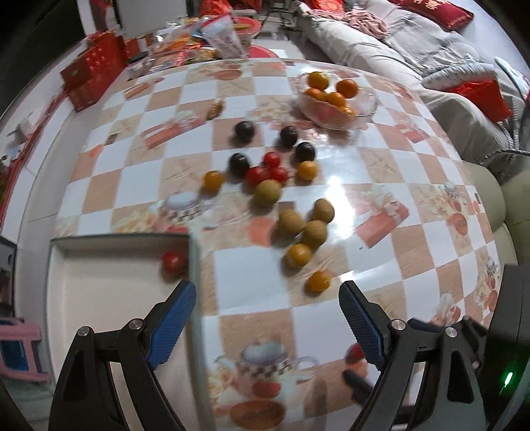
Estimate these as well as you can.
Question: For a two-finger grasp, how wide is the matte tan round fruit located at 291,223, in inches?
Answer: 1.0 in

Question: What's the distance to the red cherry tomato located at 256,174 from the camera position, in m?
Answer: 0.209 m

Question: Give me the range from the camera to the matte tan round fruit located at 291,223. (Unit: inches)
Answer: 7.4 in

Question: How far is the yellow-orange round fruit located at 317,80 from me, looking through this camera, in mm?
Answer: 249 mm

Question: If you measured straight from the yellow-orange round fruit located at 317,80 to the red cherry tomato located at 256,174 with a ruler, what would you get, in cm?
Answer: 19.5 cm

